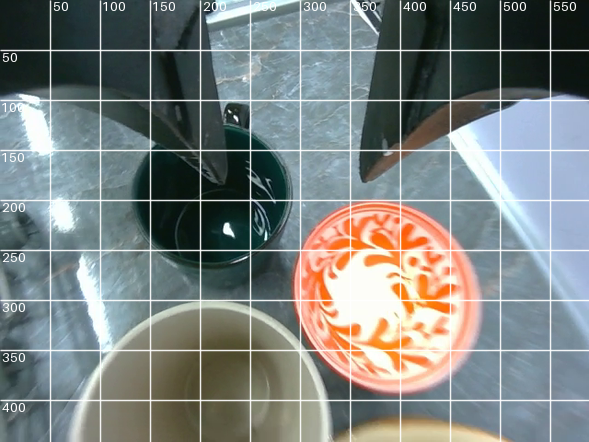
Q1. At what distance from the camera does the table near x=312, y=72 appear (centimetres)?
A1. Around 34.5 cm

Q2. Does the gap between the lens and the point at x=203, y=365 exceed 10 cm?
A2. Yep

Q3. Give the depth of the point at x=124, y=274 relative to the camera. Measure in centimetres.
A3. Around 26.3 cm

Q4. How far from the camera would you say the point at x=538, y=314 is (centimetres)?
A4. Around 28.3 cm

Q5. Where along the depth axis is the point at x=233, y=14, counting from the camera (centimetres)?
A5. Around 36.0 cm

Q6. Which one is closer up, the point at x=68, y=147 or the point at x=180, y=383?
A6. The point at x=180, y=383

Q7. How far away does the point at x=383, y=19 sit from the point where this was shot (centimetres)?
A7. Around 11.1 cm

